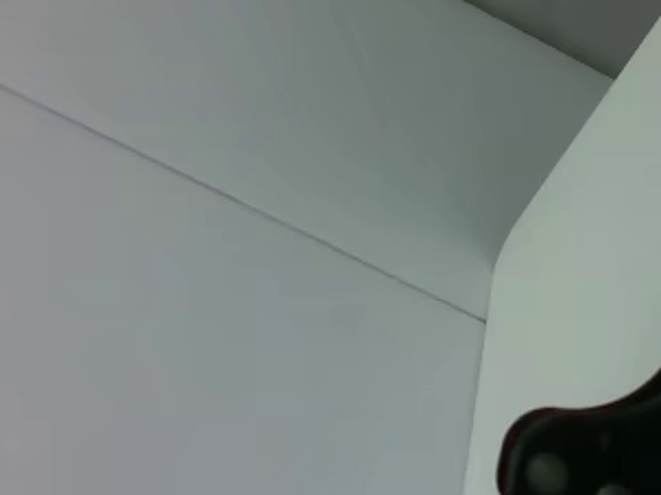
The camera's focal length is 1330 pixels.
Camera distance of the surface at (380, 212)? around 0.787m
Camera distance of the surface at (548, 97)? around 0.946m
Camera distance of the surface at (544, 216)? around 0.764m
Camera distance of the surface at (537, 271)? around 0.721m
Camera distance of the surface at (411, 321)? around 0.733m
Camera distance of the surface at (162, 29)? around 0.824m
Using depth, how far is the surface at (136, 42) from the surface at (537, 271)? around 0.281m
For this image, determine the depth of the surface at (136, 42). around 0.806m
